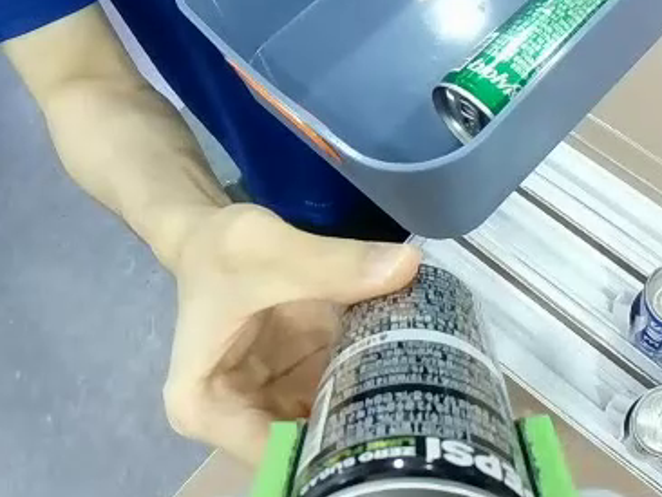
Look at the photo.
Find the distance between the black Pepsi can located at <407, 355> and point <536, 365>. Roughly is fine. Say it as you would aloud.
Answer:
four hundred sixty-two millimetres
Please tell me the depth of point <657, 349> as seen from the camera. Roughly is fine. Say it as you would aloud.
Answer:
four hundred seventy-eight millimetres
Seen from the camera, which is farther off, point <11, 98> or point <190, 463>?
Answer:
point <11, 98>
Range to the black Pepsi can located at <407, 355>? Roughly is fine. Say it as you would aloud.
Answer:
one hundred thirty-nine millimetres
